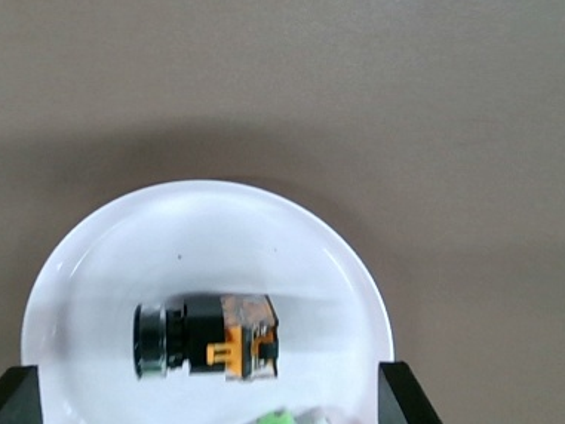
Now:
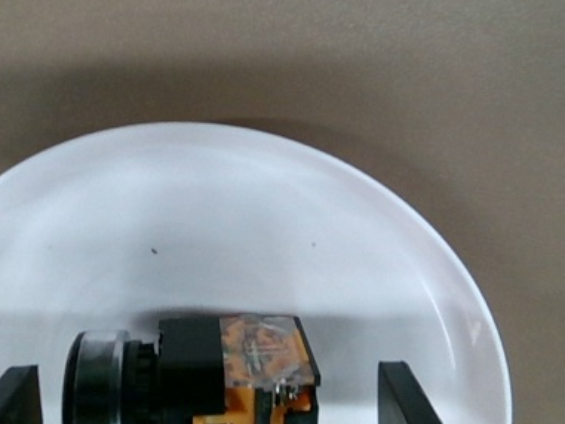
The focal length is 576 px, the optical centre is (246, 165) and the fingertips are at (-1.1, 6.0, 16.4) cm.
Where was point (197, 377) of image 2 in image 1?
[208, 323]
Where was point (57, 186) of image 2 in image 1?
[120, 220]
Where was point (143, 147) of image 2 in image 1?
[172, 195]
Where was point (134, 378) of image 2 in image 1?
[172, 328]
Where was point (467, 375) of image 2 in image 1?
[370, 329]
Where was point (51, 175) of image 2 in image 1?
[119, 212]
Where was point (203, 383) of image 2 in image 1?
[212, 326]
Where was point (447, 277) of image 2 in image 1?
[353, 268]
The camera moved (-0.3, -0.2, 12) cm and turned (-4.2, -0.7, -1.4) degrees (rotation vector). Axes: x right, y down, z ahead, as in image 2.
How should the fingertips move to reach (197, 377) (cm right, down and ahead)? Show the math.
In image 1: (208, 323)
Lens distortion: small
With the camera's turn undone = (208, 323) rotated by (4.2, 0.7, 1.4) degrees = (212, 277)
Disparity in y = 277 - 377 = -100 px
Pixels from centre = 277 - 165 = 112 px
Depth = (focal length * move down - pixels from centre * move ahead) / disparity = (576 * (-0.2) - 112 * 12) / (-100) = (-115.2 - 1344) / (-100) = -1459.2 / (-100) = 14.6 cm
Right of the camera = (x - centre x) * depth / focal length = (197 - 246) * 14.6 / 576 = -1.2 cm
Down from the camera = (y - centre y) * depth / focal length = (377 - 165) * 14.6 / 576 = 5.4 cm
From the fingertips = (right, down, depth) - fingertips = (-1.2, 5.4, 14.6) - (-1.1, 6.0, 16.4) = (-0.1, -0.6, -1.8) cm
Between the fingers? yes
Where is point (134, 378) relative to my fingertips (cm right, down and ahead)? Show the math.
In image 1: (172, 328)
Lens distortion: small
With the camera's turn undone = (172, 328) rotated by (4.2, 0.7, 1.4) degrees = (177, 281)
Disparity in y = 281 - 378 = -97 px
Pixels from centre = 281 - 165 = 116 px
Depth = (focal length * move down - pixels from centre * move ahead) / disparity = (576 * (-0.2) - 116 * 12) / (-97) = (-115.2 - 1392) / (-97) = -1507.2 / (-97) = 15.5 cm
Right of the camera = (x - centre x) * depth / focal length = (134 - 246) * 15.5 / 576 = -3.0 cm
Down from the camera = (y - centre y) * depth / focal length = (378 - 165) * 15.5 / 576 = 5.7 cm
From the fingertips = (right, down, depth) - fingertips = (-3.0, 5.7, 15.5) - (-1.1, 6.0, 16.4) = (-1.9, -0.3, -0.9) cm
Between the fingers? yes
